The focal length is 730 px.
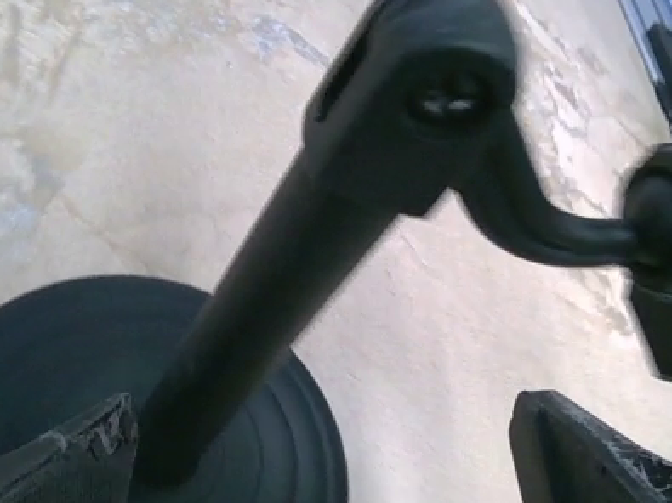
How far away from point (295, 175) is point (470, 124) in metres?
0.028

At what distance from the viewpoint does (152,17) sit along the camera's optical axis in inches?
11.89

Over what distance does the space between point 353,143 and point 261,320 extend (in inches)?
1.67

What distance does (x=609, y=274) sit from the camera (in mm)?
348

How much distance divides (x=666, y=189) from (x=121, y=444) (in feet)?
0.352

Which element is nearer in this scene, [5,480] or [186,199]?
[5,480]

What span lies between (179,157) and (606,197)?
0.783ft

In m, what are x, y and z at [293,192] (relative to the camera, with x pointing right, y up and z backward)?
(-0.006, 0.008, -0.105)

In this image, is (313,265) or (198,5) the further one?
(198,5)

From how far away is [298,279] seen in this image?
0.112m

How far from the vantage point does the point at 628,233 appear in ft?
0.376

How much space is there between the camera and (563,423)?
0.424ft

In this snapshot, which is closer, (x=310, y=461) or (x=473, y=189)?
(x=473, y=189)

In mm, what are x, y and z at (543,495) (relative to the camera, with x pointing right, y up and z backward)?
(41, -48, -139)

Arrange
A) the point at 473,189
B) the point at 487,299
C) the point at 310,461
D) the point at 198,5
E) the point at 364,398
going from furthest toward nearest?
the point at 198,5 > the point at 487,299 > the point at 364,398 > the point at 310,461 > the point at 473,189

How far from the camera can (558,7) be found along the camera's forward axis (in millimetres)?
514

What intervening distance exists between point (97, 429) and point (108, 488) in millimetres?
13

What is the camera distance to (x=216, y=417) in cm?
14.9

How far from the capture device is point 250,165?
278 mm

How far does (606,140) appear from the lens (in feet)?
1.413

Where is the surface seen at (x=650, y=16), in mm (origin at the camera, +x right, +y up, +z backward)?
(259, 193, -593)

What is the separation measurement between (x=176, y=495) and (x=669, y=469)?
11.7 centimetres

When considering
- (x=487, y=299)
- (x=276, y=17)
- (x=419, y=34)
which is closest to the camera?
(x=419, y=34)
